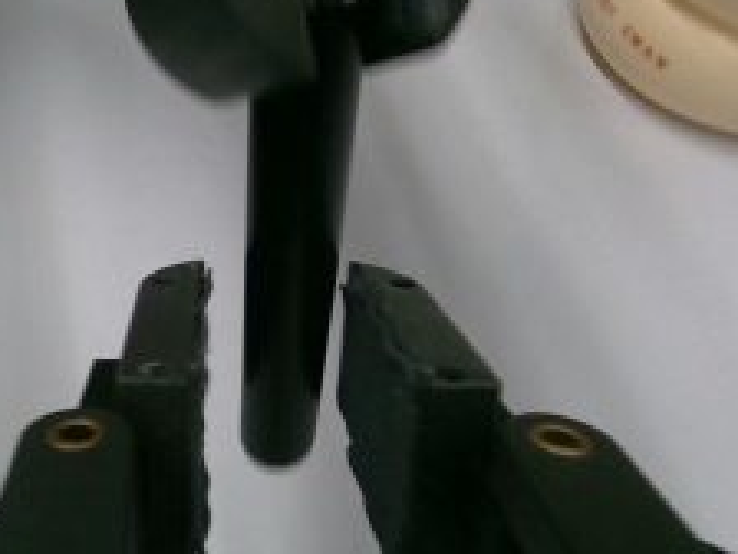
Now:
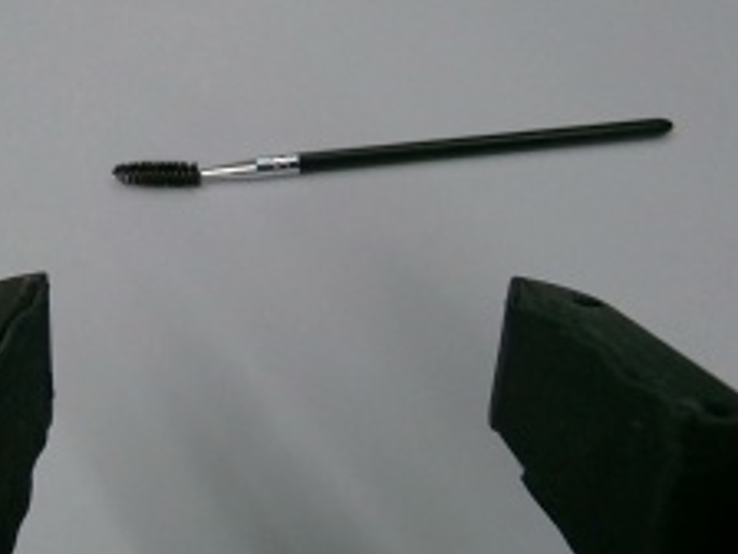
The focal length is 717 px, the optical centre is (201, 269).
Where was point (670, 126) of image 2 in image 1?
out of view
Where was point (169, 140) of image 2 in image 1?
out of view
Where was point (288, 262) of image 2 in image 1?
out of view
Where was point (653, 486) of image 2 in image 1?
on the gripper
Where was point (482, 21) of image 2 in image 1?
out of view
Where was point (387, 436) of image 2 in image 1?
out of view
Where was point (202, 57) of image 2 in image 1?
out of view
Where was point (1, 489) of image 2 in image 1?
on the gripper
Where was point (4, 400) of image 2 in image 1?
on the gripper
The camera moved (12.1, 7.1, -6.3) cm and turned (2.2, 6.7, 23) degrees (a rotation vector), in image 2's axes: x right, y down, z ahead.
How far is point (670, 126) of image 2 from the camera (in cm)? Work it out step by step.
Same point in image 1: out of view, so can't triangulate
Estimated depth ≈ 20.8 cm
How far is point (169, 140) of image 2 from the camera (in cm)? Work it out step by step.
Same point in image 1: out of view, so can't triangulate
Estimated depth ≈ 22.6 cm
